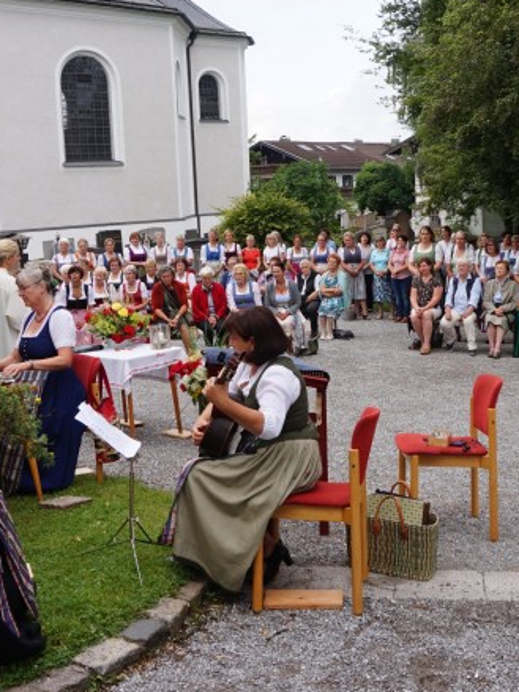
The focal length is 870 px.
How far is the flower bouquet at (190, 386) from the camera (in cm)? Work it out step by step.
Opposite edges: (198, 358), (198, 410)
Actual size ~ 32.3 cm
Apparent size = 410 - 358 = 52 px
Depth = focal length * actual size / apparent size = 870 * 32.3 / 52 = 540.4 cm
